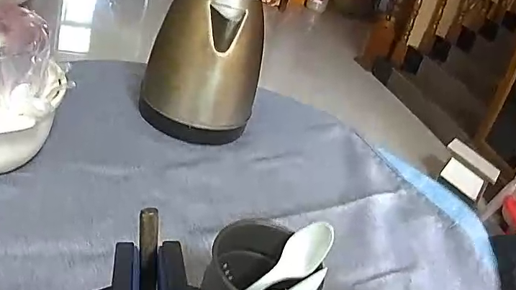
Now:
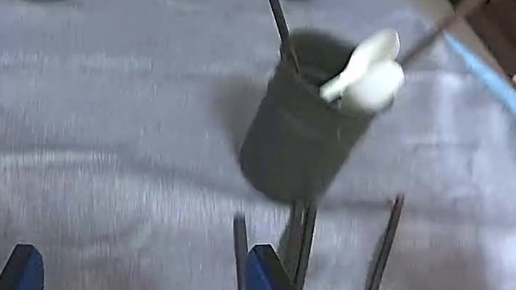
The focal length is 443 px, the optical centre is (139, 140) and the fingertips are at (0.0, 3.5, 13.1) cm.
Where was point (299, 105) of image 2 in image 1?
out of view
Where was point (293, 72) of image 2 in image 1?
[224, 278]
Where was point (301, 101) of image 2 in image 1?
out of view
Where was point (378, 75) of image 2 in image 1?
[311, 275]
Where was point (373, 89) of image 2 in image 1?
[306, 287]
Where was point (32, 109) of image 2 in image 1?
out of view
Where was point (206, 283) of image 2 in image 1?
out of view
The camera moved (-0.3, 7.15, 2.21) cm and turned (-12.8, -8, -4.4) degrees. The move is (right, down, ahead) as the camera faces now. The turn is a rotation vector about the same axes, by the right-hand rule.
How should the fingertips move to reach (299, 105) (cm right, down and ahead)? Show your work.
In image 1: out of view, so can't triangulate
Depth: about 25.0 cm
Right of the camera: about 9.4 cm
Down from the camera: about -2.1 cm
Offset = (right, down, depth) - fingertips = (9.4, -2.1, 25.0) - (0.0, 3.5, 13.1) = (9.4, -5.6, 11.9) cm
Between the fingers? no
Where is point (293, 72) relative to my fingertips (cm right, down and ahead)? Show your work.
In image 1: (224, 278)
Lens distortion: too large to triangulate
Depth: about 24.6 cm
Right of the camera: about 9.0 cm
Down from the camera: about -4.0 cm
Offset = (right, down, depth) - fingertips = (9.0, -4.0, 24.6) - (0.0, 3.5, 13.1) = (9.0, -7.5, 11.5) cm
Between the fingers? no
